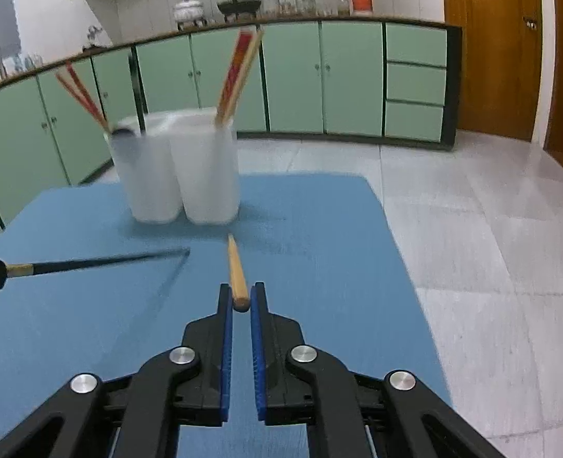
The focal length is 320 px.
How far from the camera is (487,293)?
88.7 cm

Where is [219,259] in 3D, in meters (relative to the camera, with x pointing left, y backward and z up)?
(0.064, -0.328, -0.032)

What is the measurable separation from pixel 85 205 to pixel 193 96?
1797 mm

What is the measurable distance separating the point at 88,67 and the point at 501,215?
236.8cm

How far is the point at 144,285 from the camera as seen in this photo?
296mm

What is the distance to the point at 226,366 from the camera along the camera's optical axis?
0.08 metres

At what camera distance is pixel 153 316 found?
26.4 cm

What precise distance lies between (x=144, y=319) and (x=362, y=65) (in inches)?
70.91

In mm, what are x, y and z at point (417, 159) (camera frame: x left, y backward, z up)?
(-796, -1712, 386)

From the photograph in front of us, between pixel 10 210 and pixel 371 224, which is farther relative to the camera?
pixel 10 210

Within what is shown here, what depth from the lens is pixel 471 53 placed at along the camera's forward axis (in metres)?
1.81

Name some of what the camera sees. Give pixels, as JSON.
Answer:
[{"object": "wooden chopstick", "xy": [237, 270]}]

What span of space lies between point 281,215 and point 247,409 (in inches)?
9.50

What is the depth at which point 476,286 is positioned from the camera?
91.9 centimetres

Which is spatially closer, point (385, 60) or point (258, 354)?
point (258, 354)

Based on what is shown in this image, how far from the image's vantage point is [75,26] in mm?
1744

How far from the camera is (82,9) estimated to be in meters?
1.75

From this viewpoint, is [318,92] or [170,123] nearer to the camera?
[170,123]
